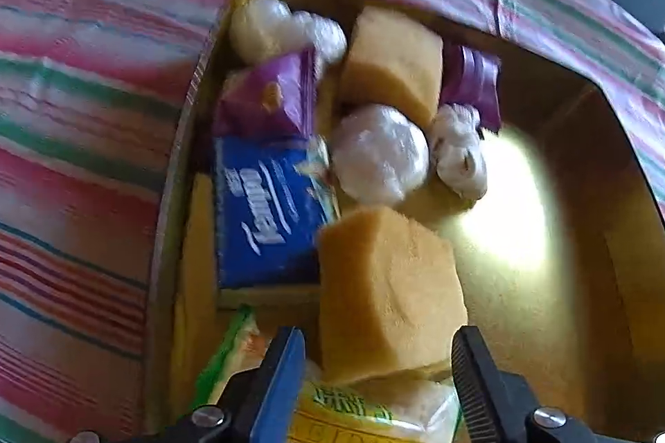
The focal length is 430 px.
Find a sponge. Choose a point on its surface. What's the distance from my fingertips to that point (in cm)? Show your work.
Where the fingertips would meet: at (376, 333), depth ≈ 13.1 cm
Sponge: at (392, 296), depth ≈ 13.7 cm
Forward = object depth - fingertip depth = 13.7 - 13.1 = 0.6 cm
Right of the fingertips ≈ 0.5 cm
Down from the fingertips ≈ -1.1 cm
Distance = sqrt(forward^2 + right^2 + down^2) = sqrt(0.6^2 + 0.5^2 + (-1.1)^2) = 1.3 cm
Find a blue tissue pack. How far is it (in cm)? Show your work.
Pixel: (273, 193)
Edges: (215, 212), (335, 210)
Apparent span = sqrt((335 - 215)^2 + (212 - 210)^2) = 120 px
Physical span ≈ 4.9 cm
Distance = focal length * physical span / apparent span = 430 * 4.9 / 120 = 17.6 cm
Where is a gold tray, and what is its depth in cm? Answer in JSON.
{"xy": [565, 256], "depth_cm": 26.0}
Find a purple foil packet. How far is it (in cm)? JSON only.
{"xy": [269, 100], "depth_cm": 17.7}
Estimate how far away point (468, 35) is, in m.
0.26
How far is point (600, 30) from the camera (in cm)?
45.3
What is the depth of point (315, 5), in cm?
23.3
